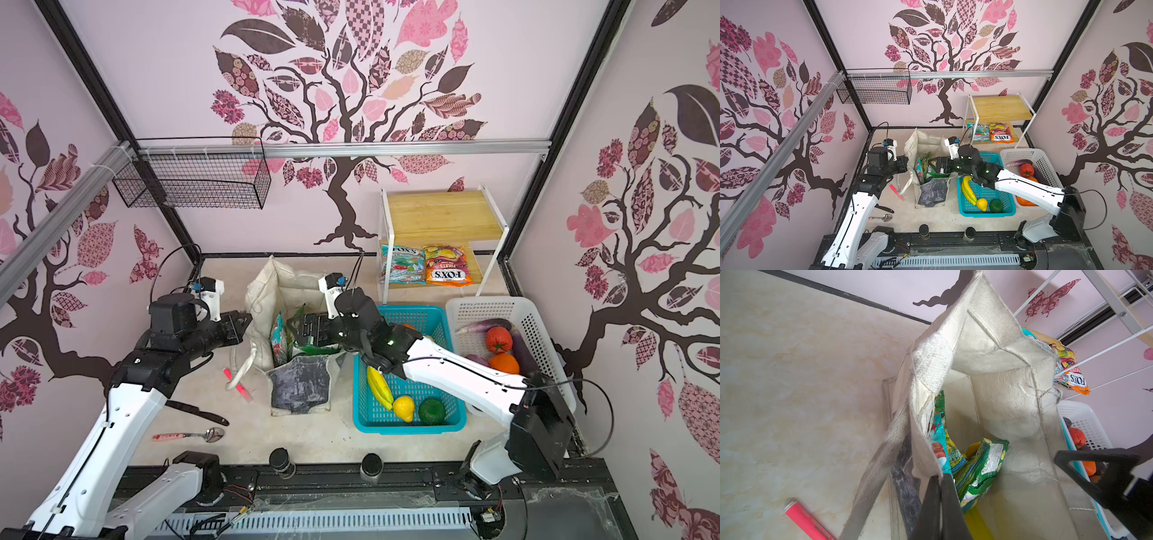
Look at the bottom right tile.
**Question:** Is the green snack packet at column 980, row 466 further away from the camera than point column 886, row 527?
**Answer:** No.

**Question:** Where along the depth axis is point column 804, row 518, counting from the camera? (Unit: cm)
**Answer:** About 22.6 cm from the camera.

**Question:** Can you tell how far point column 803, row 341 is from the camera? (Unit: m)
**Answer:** Somewhere near 0.329 m.

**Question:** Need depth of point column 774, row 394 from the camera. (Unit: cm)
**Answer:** I'd say 27.3 cm.

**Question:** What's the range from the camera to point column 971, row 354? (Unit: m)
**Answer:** I'd say 0.212 m.

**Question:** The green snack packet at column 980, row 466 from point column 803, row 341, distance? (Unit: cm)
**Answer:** About 43.0 cm apart.

